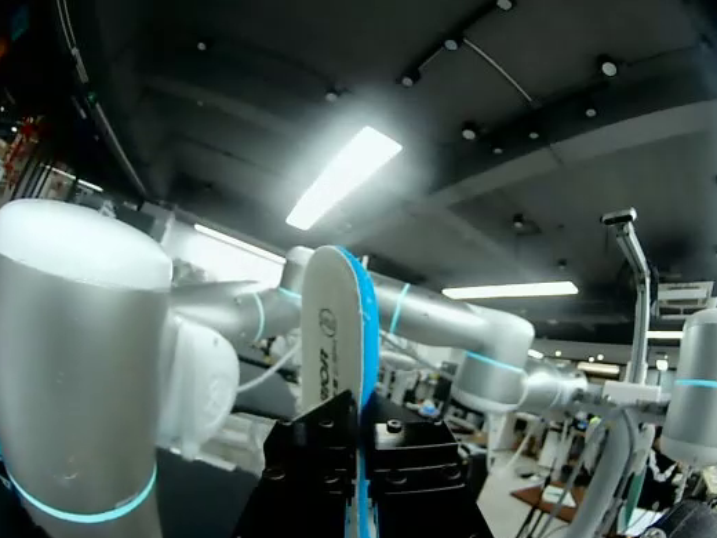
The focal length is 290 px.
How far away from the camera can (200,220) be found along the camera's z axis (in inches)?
173.16

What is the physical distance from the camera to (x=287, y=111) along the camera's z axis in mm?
2280

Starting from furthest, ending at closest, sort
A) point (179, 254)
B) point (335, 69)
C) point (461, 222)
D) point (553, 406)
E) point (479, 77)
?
point (179, 254) > point (461, 222) > point (335, 69) > point (479, 77) > point (553, 406)

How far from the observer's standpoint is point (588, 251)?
9.047 ft

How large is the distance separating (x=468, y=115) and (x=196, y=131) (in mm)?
2801

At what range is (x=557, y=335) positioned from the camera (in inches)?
183.44

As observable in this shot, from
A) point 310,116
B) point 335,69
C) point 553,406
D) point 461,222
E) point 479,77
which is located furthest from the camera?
point 461,222

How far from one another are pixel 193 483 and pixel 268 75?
8.401ft

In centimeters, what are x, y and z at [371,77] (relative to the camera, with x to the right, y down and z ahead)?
(9.4, -141.3, 181.7)

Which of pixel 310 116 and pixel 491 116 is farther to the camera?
pixel 310 116

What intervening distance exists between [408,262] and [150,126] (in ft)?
13.776

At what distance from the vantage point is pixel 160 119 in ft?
8.172

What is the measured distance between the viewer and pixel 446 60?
4.931 ft

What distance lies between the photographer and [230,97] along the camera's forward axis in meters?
2.173

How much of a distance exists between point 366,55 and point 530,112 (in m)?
1.231

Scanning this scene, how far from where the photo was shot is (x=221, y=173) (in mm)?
3410

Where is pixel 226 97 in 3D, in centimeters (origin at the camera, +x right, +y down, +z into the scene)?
(-121.0, -161.9, 216.8)

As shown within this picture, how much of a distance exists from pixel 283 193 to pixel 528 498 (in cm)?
381.8

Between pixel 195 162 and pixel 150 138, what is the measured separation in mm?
767

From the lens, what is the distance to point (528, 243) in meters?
3.107

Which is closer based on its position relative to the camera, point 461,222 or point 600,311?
point 461,222

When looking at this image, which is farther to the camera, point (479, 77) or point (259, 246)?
point (259, 246)

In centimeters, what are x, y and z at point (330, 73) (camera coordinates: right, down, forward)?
(-21.2, -148.2, 184.1)
